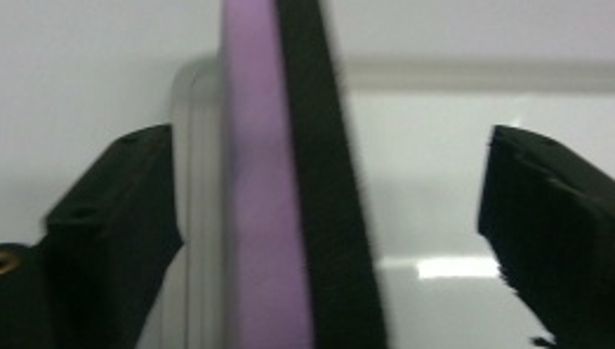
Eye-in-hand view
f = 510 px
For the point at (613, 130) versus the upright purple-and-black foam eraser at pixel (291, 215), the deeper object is the point at (613, 130).
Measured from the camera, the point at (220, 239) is 0.149 m away.
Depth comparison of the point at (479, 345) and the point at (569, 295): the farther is the point at (479, 345).
